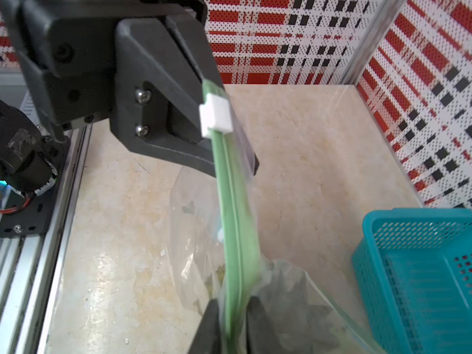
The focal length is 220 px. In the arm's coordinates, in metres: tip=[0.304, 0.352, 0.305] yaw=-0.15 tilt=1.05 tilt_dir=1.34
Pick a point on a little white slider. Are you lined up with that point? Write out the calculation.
Little white slider: pixel (215, 114)
Where the gripper would land, going straight down: (233, 316)
Offset right in the picture ≈ -0.015 m
Offset up in the picture ≈ 0.065 m
Picture right, in the arm's axes = (cos(yaw), sin(yaw)) = (cos(-0.15), sin(-0.15)) = (0.989, -0.149)
Picture up, in the arm's axes = (-sin(yaw), cos(yaw)) = (0.149, 0.989)
Move = offset right · picture right + offset up · picture up = -0.015 · (0.989, -0.149) + 0.065 · (0.149, 0.989) = (-0.005, 0.067) m
Target = tip + move = (0.304, 0.352) + (-0.005, 0.067) = (0.299, 0.419) m
Distance to move = √((-0.005)² + 0.067²) = 0.067 m
Lined up (within 0.02 m)? 0.067 ≥ 0.02, so no
